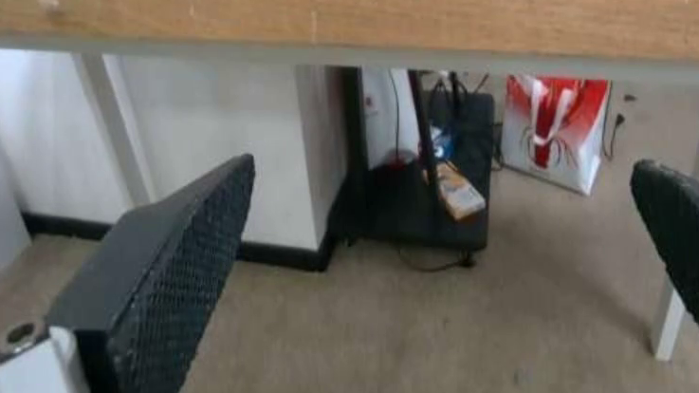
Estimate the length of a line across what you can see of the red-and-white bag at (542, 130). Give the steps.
Physical span ≈ 28.7 cm
Edges: (502, 126), (602, 138)
Span in the image = √((602 - 502)² + (138 - 126)²) = 101 px
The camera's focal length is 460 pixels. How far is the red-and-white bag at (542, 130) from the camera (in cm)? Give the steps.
Distance from the camera = focal length · physical span / span in the image = 460 · 28.7 / 101 = 130.7 cm
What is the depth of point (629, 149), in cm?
151.7
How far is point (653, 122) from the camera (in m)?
1.634
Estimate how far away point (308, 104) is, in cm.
104.4
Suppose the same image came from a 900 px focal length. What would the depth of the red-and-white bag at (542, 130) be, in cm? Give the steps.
Distance from the camera = focal length · physical span / span in the image = 900 · 28.7 / 101 = 255.7 cm
